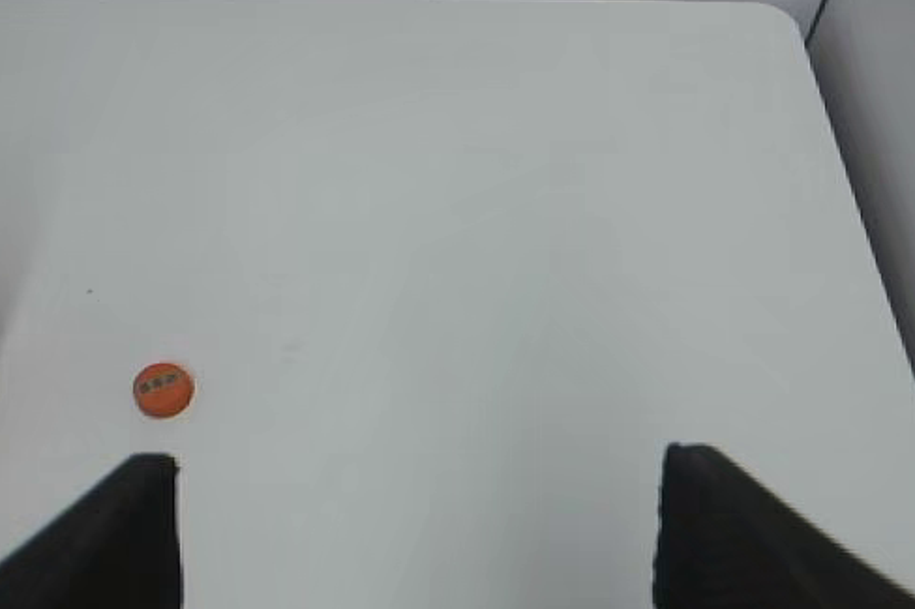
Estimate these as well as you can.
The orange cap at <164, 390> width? about 2.9 cm
